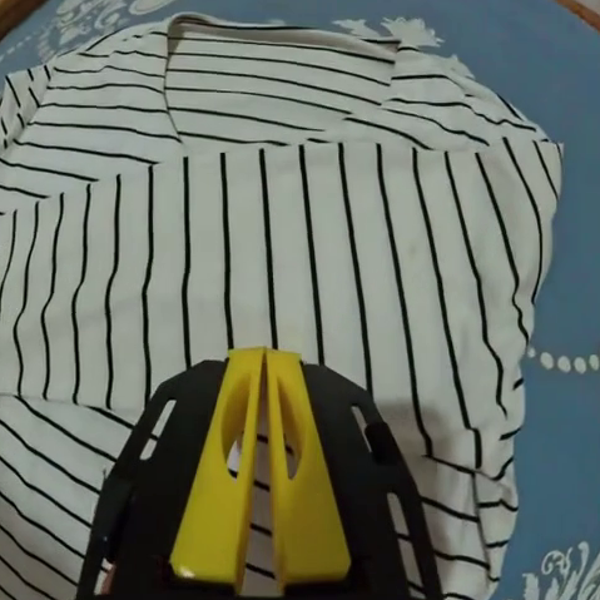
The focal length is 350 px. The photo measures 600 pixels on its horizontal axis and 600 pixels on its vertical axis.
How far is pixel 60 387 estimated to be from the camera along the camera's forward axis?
0.233 metres

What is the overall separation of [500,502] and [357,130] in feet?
1.034

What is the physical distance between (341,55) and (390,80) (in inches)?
2.33

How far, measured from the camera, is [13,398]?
23.0 cm

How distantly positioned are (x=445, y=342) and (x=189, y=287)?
19.2 centimetres

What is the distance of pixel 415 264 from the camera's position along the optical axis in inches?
10.19

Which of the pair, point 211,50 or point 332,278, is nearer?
point 332,278

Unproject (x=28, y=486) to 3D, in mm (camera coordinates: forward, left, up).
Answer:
(206, 227, -148)

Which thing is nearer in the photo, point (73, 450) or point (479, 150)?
point (73, 450)

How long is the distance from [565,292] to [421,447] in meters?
0.188

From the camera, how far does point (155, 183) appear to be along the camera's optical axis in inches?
11.15

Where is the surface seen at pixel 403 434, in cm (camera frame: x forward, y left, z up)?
(22.3, -7.3, -8.9)

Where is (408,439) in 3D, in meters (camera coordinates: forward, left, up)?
(0.222, -0.077, -0.092)

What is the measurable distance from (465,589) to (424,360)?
0.173m

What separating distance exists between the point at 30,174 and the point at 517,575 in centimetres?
59.5

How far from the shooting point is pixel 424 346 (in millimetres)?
241

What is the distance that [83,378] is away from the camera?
23.5 centimetres

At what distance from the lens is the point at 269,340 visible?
242mm

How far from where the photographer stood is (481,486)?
210 mm

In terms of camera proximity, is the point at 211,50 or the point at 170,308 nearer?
the point at 170,308

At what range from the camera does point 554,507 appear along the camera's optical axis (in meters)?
0.206
